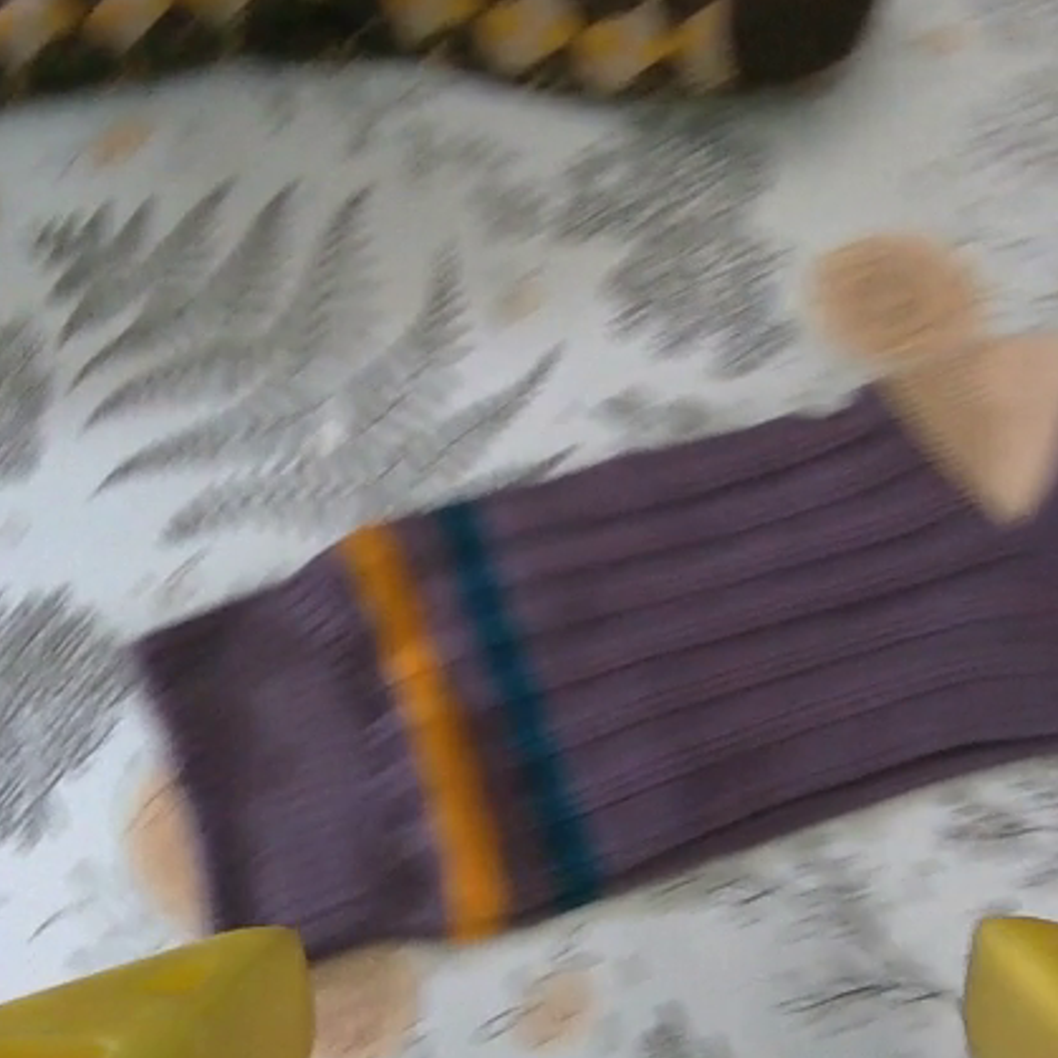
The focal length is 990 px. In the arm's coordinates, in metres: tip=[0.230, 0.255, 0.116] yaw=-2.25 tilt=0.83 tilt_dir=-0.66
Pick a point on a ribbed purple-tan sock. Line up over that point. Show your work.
Ribbed purple-tan sock: at (521, 703)
Going straight down, the gripper lands at: (646, 984)
Offset right in the image ≈ -0.024 m
Offset up in the image ≈ 0.054 m
Image right, in the arm's axes = (cos(yaw), sin(yaw)) = (cos(-2.25), sin(-2.25)) = (-0.628, -0.778)
Image up, in the arm's axes = (-sin(yaw), cos(yaw)) = (0.778, -0.628)
Move = offset right × image right + offset up × image up = -0.024 × (-0.628, -0.778) + 0.054 × (0.778, -0.628) = (0.057, -0.015) m
New position = tip + move = (0.230, 0.255) + (0.057, -0.015) = (0.287, 0.240) m
Distance to move = √(0.057² + (-0.015)²) = 0.059 m
Lined up before moving (within 0.02 m)? 0.059 ≥ 0.02, so no
